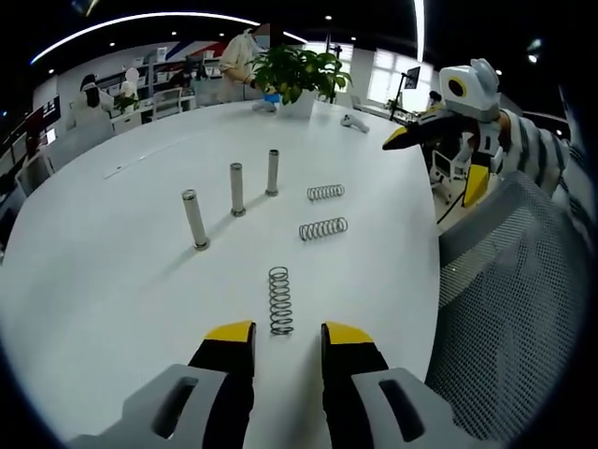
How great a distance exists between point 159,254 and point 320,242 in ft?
0.532

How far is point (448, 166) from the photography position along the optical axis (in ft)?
5.978

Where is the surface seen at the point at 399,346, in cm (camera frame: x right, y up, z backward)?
(8.3, -8.9, -12.0)

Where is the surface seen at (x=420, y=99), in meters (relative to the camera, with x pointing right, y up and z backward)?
(3.075, 3.226, -3.222)

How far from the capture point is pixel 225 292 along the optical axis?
5.66 inches

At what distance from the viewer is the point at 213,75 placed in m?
3.382

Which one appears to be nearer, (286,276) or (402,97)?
(286,276)

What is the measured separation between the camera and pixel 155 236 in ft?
0.575

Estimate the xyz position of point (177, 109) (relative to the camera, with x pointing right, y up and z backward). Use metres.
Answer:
(-1.732, 1.819, -2.126)

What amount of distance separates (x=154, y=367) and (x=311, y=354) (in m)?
0.113

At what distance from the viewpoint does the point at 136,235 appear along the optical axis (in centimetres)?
17.1

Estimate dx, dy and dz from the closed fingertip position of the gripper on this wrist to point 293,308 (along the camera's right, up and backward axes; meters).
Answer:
(-0.004, 0.002, -0.026)

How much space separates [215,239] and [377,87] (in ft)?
18.968

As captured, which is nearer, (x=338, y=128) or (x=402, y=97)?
(x=338, y=128)

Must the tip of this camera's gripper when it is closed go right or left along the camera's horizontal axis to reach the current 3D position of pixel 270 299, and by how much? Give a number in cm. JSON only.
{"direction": "left", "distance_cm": 2.2}

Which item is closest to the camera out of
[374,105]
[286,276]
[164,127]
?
[286,276]

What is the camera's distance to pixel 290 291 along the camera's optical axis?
0.152 m

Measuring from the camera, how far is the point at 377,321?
13.7 cm

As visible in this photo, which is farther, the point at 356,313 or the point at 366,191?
the point at 366,191

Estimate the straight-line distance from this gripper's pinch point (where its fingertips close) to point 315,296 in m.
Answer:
0.038

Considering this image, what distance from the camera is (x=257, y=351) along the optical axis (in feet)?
0.373

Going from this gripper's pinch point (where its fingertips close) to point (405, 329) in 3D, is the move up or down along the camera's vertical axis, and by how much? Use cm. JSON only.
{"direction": "down", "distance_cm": 2.2}

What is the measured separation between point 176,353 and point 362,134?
2.535ft

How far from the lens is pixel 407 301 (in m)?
0.152

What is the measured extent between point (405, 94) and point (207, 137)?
3025 mm

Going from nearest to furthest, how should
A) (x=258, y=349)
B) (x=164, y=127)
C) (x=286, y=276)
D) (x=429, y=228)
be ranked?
(x=258, y=349) → (x=286, y=276) → (x=429, y=228) → (x=164, y=127)

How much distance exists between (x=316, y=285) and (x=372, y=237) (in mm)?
96
